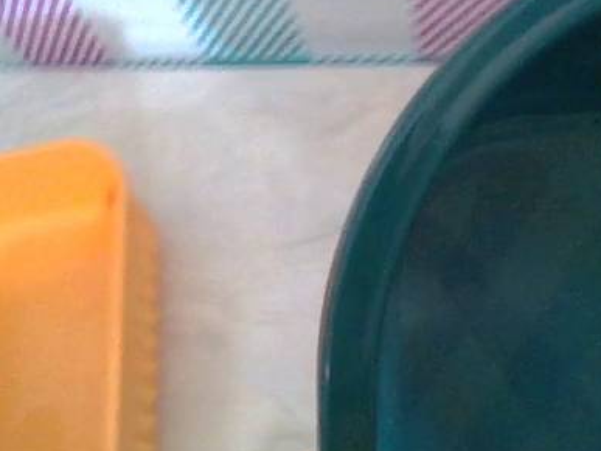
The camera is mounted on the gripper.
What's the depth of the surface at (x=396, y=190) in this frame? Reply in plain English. It's 66 millimeters away.
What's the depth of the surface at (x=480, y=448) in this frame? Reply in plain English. It's 117 millimeters away.
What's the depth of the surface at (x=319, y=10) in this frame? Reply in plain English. It's 438 millimeters away.
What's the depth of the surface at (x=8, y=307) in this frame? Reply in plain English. It's 425 millimeters away.
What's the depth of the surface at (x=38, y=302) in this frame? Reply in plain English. It's 420 millimeters away.
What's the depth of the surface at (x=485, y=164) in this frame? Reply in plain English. It's 121 millimeters away.
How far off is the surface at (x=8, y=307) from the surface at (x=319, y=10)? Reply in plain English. approx 297 millimeters
